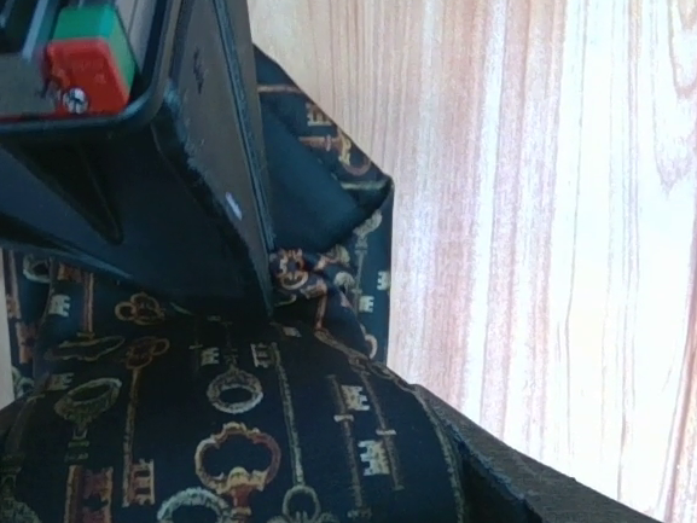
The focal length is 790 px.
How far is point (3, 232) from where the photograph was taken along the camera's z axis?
0.116 metres

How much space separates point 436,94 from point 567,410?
76 mm

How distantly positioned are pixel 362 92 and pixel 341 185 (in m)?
0.030

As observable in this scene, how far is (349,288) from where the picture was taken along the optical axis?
15.3 centimetres

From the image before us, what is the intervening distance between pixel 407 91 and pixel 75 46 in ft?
0.383

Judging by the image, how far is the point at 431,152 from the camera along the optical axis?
0.579 feet

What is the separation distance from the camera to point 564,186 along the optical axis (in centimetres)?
18.3

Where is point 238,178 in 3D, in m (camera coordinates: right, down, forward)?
(-0.016, -0.012, 0.115)

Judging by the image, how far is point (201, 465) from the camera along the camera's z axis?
0.097 meters

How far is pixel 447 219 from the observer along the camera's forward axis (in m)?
0.177

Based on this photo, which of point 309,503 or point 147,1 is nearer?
point 147,1

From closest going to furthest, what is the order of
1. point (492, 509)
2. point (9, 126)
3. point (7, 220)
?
point (9, 126) < point (492, 509) < point (7, 220)

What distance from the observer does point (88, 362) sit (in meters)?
0.118

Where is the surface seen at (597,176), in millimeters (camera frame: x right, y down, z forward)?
(54, -18, 184)

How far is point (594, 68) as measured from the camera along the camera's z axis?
0.184m

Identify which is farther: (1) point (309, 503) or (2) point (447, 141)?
(2) point (447, 141)

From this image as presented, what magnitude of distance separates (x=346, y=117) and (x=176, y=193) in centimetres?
7.5
